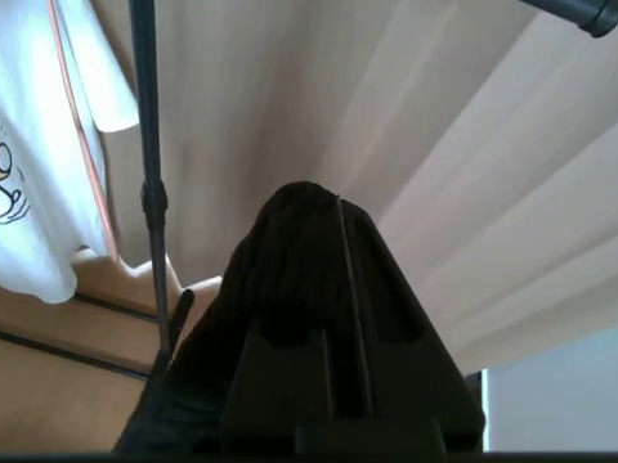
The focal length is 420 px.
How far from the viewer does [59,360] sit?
1.14 m

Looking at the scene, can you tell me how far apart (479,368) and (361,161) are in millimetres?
950

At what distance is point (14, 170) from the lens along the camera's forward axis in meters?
0.62

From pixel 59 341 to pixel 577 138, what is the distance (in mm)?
1294

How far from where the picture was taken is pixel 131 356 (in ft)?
3.93

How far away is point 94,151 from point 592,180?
32.56 inches

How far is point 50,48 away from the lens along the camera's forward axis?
0.55 meters

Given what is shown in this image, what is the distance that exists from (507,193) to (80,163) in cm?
74.9

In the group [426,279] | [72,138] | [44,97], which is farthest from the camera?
[426,279]

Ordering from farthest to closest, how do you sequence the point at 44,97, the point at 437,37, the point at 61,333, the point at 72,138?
the point at 61,333
the point at 72,138
the point at 44,97
the point at 437,37

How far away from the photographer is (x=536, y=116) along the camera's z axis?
57.7cm

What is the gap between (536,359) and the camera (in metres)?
1.17

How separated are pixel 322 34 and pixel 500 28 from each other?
0.21m

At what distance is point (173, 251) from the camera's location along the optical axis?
45.06 inches

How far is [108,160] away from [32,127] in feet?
0.63

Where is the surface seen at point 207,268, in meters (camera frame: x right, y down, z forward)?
(-0.302, 0.109, 1.256)

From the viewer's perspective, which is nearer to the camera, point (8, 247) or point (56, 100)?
point (56, 100)

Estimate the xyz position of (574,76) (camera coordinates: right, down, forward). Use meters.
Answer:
(0.322, -0.188, 0.519)

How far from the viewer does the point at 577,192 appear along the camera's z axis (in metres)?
0.68

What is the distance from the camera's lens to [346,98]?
601mm

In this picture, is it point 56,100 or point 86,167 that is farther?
point 86,167

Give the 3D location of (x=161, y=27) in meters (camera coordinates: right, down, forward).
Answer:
(-0.194, -0.269, 0.547)

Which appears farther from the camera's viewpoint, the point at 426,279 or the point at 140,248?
the point at 140,248
